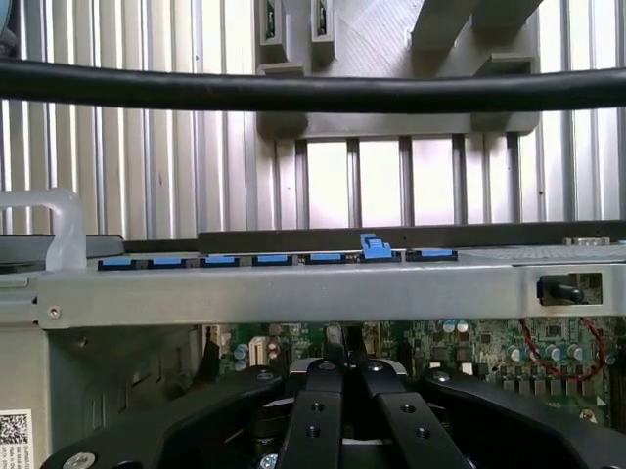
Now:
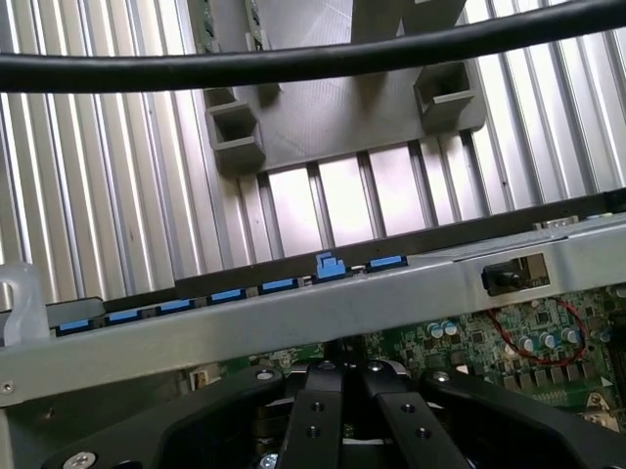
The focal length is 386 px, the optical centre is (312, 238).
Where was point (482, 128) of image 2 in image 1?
[530, 133]
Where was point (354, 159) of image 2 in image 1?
[396, 142]
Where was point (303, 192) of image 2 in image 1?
[339, 166]
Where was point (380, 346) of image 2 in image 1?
[390, 330]
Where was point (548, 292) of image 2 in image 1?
[599, 312]
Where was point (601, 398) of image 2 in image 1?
[592, 415]
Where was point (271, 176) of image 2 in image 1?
[310, 144]
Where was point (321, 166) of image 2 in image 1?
[361, 143]
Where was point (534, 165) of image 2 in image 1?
[574, 180]
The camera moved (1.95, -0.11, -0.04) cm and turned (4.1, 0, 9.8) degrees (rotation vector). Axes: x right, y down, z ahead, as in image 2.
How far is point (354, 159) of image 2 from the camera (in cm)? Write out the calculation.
Match in image 1: (396, 142)
Lens distortion: small
Corrected for the turn = (396, 142) rotated by (-4.1, 0, -9.8) degrees = (380, 158)
Parallax in x = 380 − 354 = 26 px
Pixels from centre = 380 − 312 = 68 px
Depth = (focal length × move right − pixels from centre × move ahead) ÷ parallax = (386 × 1.95 − 68 × (-0.04)) ÷ 26 = (752.7 − (-2.72)) ÷ 26 = 755.42 ÷ 26 = 29.1 cm
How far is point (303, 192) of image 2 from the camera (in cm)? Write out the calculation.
Match in image 1: (339, 166)
Lens distortion: small
Corrected for the turn = (339, 166) rotated by (-4.1, 0, -9.8) degrees = (329, 191)
Parallax in x = 329 − 303 = 26 px
Pixels from centre = 329 − 312 = 17 px
Depth = (focal length × move right − pixels from centre × move ahead) ÷ parallax = (386 × 1.95 − 17 × (-0.04)) ÷ 26 = (752.7 − (-0.68)) ÷ 26 = 753.38 ÷ 26 = 29.0 cm
